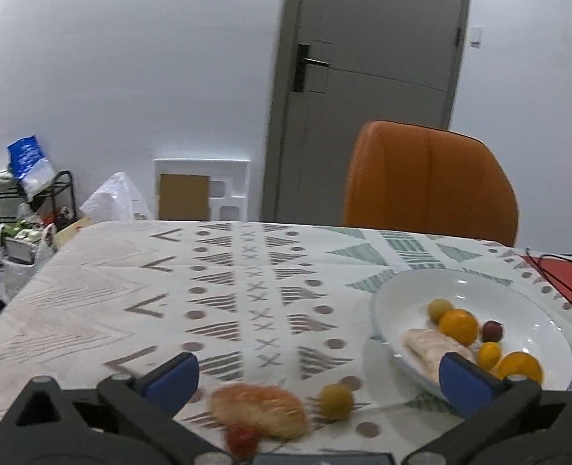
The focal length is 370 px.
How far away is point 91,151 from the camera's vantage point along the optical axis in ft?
5.298

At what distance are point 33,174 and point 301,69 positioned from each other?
136.4cm

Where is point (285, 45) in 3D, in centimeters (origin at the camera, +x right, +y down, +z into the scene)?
(-1.8, -84.8, 150.3)

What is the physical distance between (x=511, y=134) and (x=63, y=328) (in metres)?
1.495

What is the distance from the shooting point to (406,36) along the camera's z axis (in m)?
1.502

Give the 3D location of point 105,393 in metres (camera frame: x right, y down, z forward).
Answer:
(-0.048, 0.040, 0.080)

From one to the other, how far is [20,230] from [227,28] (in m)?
1.305

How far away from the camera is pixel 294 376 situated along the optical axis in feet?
0.877

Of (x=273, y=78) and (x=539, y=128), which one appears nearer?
(x=539, y=128)

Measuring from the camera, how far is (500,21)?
3.895 feet

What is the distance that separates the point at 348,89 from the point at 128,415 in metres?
1.717

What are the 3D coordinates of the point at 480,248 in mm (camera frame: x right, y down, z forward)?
(320, 22, 543)

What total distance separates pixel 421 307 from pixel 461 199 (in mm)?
567

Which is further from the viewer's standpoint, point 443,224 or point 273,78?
point 273,78

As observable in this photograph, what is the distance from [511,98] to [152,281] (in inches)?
56.43

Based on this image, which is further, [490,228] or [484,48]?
[484,48]

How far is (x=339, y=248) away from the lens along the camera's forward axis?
1.599 ft

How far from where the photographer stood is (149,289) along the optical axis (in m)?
0.364

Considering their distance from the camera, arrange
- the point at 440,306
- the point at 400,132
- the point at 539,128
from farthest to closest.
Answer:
the point at 539,128, the point at 400,132, the point at 440,306

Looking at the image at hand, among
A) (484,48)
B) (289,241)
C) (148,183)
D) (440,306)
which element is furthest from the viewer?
(148,183)

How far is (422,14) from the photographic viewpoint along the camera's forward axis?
4.777ft

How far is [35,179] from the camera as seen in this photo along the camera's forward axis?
144.7cm

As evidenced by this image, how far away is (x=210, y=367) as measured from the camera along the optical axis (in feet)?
0.875
